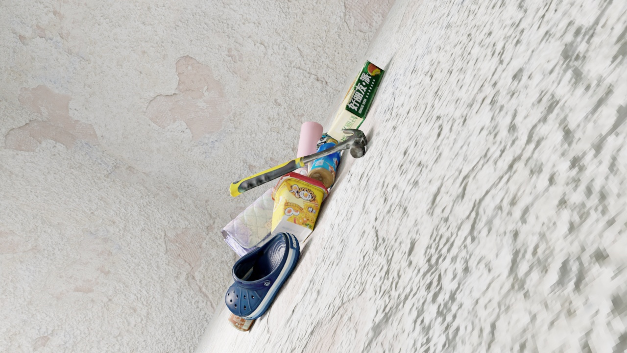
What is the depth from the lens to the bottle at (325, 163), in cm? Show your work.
Edges: (334, 139), (317, 180)
True size parallel to the image plane ≈ 11.2 cm
Apparent size = √((334 - 317)² + (180 - 139)²) = 44 px
Focal length ≈ 450 px
Depth = focal length · true size / apparent size = 450 · 11.2 / 44 = 114.5 cm
